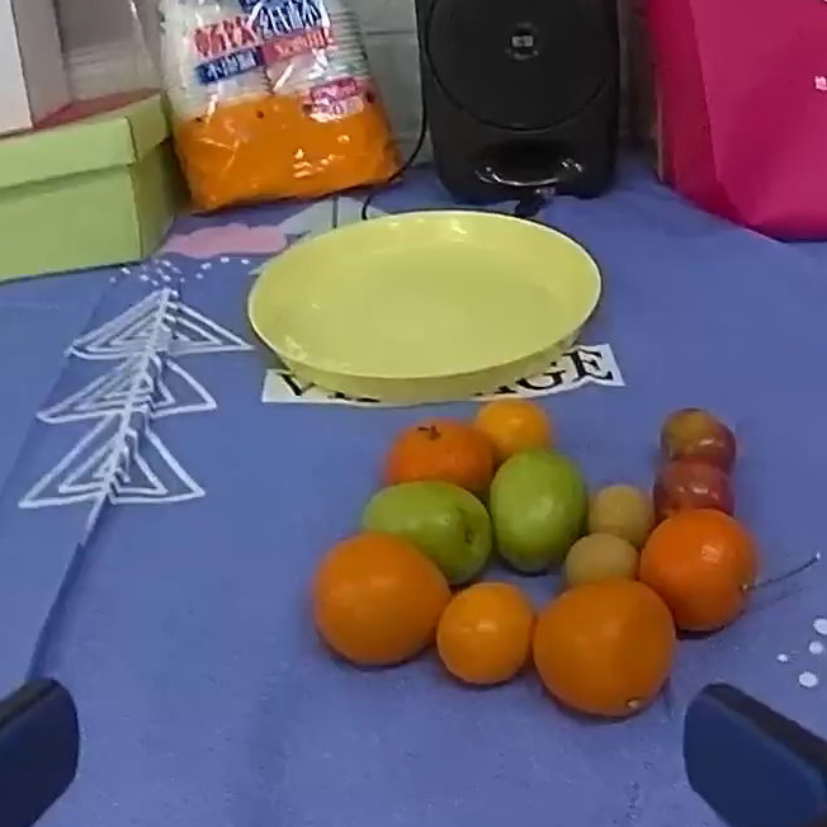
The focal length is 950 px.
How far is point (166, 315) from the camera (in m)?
0.52
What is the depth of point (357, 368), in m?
0.43
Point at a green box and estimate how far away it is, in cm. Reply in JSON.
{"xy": [78, 194], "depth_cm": 55.2}
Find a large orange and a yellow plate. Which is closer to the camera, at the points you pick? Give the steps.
Large orange: pixel (381, 595), depth ≈ 29.4 cm
Yellow plate: pixel (444, 302), depth ≈ 50.4 cm
Comparison: 29.4 < 50.4
Closer: large orange
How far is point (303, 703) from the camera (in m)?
0.29
